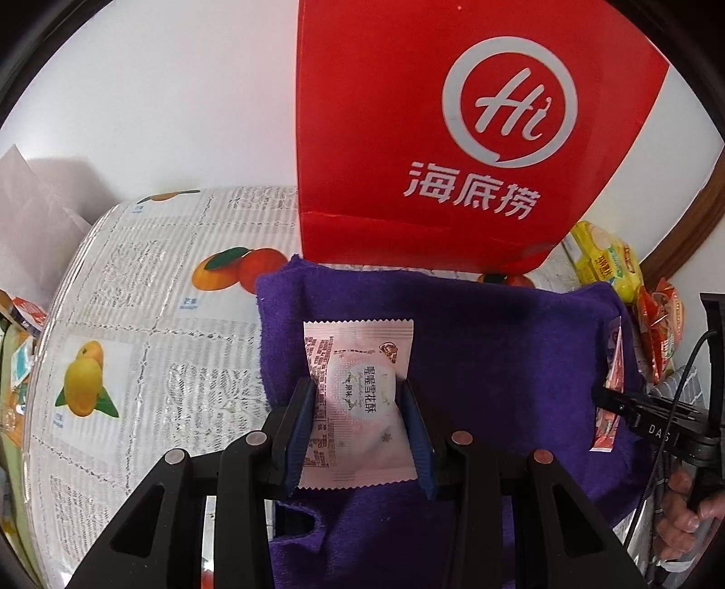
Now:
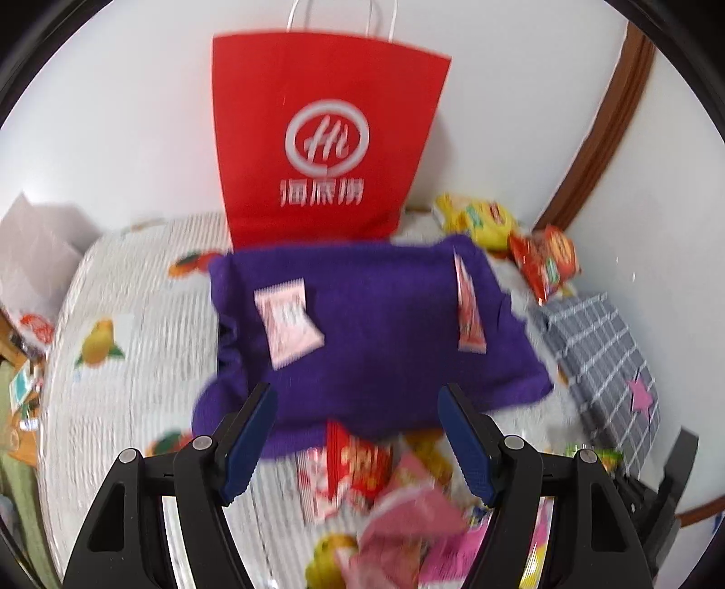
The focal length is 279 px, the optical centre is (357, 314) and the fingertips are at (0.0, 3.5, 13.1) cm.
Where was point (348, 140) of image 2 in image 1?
[546, 117]
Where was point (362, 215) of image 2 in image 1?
[515, 239]
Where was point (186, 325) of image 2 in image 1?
[215, 384]
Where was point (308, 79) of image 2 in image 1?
out of view
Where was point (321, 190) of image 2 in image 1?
[476, 192]
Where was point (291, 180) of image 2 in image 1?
[433, 163]
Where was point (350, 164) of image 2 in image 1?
[535, 158]
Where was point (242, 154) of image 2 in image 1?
[354, 89]
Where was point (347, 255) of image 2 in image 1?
[487, 299]
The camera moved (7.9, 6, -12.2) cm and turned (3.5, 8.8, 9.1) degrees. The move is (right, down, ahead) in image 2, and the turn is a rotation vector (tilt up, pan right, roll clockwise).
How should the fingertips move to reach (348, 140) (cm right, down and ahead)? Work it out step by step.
Same point in image 1: (546, 117)
Lens distortion: too large to triangulate
Depth ≈ 24.2 cm
Right of the camera ≈ -0.9 cm
Down from the camera ≈ -17.7 cm
From the fingertips = (right, down, depth) - fingertips = (-0.9, -17.7, 24.2) - (0.0, 3.5, 13.1) = (-0.9, -21.2, 11.1) cm
Between the fingers? no
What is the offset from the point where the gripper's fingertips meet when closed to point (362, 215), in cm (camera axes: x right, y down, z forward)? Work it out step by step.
Same point in image 1: (515, 239)
Lens distortion: too large to triangulate
Depth ≈ 33.4 cm
Right of the camera ≈ 0.7 cm
Down from the camera ≈ -12.5 cm
From the fingertips = (right, down, depth) - fingertips = (0.7, -12.5, 33.4) - (0.0, 3.5, 13.1) = (0.7, -16.0, 20.3) cm
Between the fingers? no
